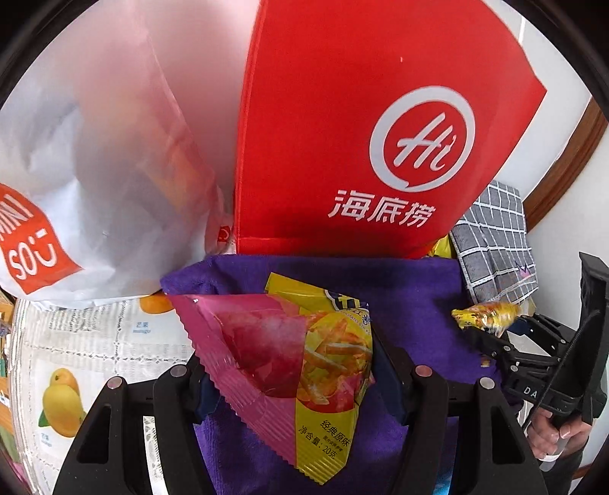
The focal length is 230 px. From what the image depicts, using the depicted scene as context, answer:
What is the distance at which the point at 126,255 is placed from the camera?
0.114 m

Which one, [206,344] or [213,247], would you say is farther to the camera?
[213,247]

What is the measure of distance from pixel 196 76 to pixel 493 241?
0.423 metres

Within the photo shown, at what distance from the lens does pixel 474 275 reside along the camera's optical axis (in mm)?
218

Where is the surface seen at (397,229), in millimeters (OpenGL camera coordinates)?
(87, 31, -191)

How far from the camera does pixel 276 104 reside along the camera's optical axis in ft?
0.295

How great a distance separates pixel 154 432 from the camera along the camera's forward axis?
0.113m

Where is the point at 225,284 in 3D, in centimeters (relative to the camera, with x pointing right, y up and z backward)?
(-5.3, -1.5, -16.5)

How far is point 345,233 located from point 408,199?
0.193 feet

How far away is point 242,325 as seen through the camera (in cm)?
8.2

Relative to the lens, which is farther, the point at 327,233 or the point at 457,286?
the point at 457,286

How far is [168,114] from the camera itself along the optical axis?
10.8 cm

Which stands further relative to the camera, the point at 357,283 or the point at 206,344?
the point at 357,283

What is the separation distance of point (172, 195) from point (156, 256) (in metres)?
0.043

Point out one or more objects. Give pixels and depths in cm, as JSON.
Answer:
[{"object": "pink-and-yellow crinkled snack packet", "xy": [289, 354], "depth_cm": 8.2}]

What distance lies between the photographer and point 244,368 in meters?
0.077

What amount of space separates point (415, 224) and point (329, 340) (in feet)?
0.497

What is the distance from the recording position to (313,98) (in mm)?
90
